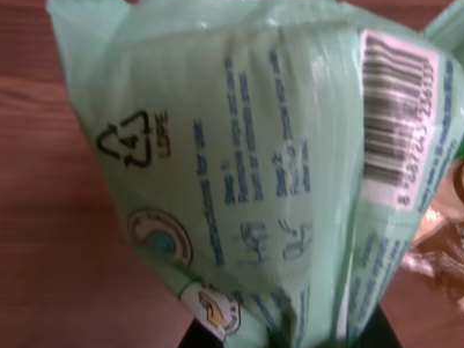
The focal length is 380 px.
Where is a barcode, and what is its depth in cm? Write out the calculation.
Pixel: (399, 65)
Endpoints: (365, 119), (434, 119)
Span in pixels = 434 - 365 = 69 px
True span ≈ 1.3 cm
Distance from the camera = focal length × true span / span in pixels = 380 × 1.3 / 69 = 7.2 cm
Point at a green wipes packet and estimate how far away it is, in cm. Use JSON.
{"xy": [273, 109], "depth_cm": 6.4}
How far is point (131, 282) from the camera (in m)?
0.240
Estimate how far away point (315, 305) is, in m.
0.068
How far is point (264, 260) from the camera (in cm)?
6.7
